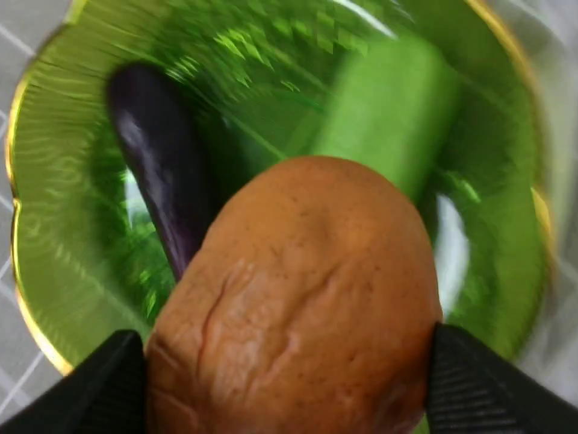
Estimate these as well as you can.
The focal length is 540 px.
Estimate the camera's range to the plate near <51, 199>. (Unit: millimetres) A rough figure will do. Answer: 283 millimetres
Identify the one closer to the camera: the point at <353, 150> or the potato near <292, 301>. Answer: The potato near <292, 301>
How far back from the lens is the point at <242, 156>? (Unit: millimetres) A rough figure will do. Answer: 289 millimetres
